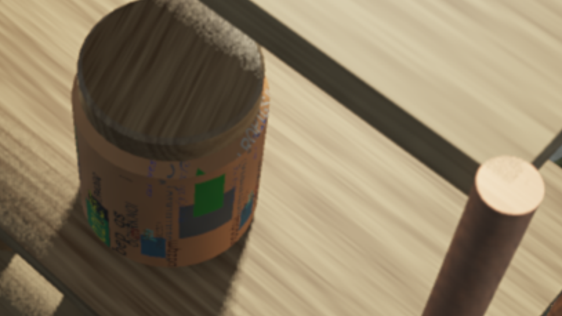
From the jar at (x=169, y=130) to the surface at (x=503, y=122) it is 199 millimeters.
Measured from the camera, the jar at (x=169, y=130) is 443 millimeters away.
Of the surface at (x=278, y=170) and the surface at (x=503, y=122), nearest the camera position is the surface at (x=503, y=122).
